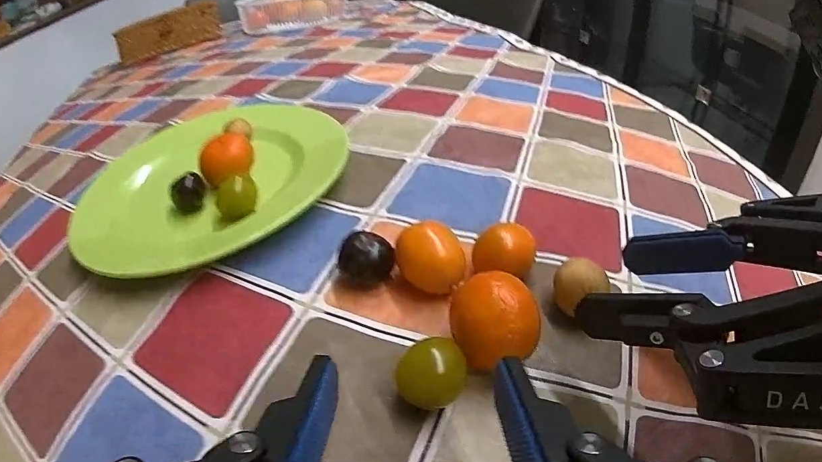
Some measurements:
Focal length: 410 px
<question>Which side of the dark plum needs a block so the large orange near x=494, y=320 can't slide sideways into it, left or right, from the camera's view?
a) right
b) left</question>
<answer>a)</answer>
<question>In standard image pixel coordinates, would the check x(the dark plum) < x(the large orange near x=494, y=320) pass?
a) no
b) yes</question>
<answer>b)</answer>
